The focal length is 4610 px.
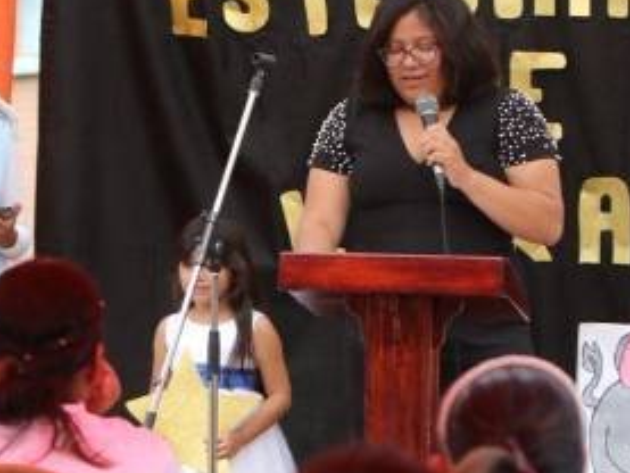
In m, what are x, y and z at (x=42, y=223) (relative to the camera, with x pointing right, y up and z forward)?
(-0.89, 0.04, 15.05)

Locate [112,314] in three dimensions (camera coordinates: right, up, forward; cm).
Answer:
(-66, -26, 1501)

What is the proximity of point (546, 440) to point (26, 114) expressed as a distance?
1082 centimetres

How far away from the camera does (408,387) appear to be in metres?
9.69

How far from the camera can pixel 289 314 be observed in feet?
48.6

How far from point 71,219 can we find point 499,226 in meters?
3.87

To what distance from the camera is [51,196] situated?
49.3 feet

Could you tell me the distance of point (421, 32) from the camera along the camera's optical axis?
11.5 m

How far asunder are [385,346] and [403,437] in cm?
21

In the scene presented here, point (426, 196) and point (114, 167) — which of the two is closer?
point (426, 196)

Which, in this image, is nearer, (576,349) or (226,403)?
(226,403)

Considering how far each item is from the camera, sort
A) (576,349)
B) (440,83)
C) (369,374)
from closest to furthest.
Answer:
(369,374)
(440,83)
(576,349)

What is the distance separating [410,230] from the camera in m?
11.4

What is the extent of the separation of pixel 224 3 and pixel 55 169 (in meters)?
0.78

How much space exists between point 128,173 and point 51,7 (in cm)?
60

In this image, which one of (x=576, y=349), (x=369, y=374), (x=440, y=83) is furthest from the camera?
(x=576, y=349)

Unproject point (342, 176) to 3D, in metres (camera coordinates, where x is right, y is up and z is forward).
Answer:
(0.07, 0.15, 11.76)

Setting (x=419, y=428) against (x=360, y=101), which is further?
(x=360, y=101)

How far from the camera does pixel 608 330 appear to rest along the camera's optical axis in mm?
13321

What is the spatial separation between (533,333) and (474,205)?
10.6 feet

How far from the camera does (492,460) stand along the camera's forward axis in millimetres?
5478

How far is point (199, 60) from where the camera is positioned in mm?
14860

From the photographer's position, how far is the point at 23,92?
16539 millimetres
